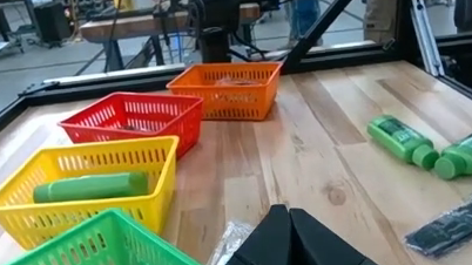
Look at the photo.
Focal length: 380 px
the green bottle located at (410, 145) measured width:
4.1 centimetres
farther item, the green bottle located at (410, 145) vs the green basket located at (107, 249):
The green bottle
